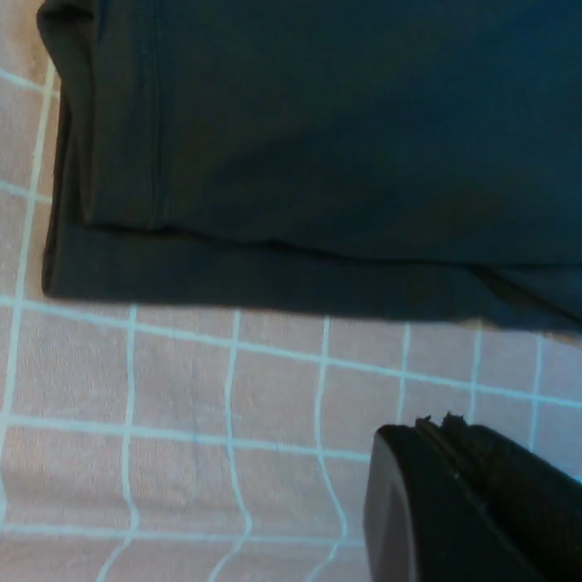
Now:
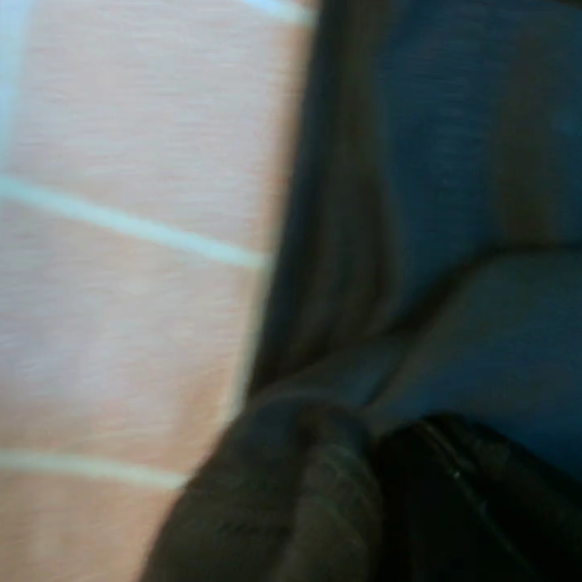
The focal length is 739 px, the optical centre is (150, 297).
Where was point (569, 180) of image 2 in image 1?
out of view
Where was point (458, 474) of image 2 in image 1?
on the gripper
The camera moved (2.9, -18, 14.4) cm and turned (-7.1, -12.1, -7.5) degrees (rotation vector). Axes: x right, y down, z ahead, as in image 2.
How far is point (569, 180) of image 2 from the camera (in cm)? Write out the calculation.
In image 1: out of view, so can't triangulate
Depth by eye ≈ 11.6 cm
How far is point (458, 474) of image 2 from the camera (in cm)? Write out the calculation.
In image 1: it moves with the camera, so can't triangulate
Depth by eye ≈ 10.0 cm
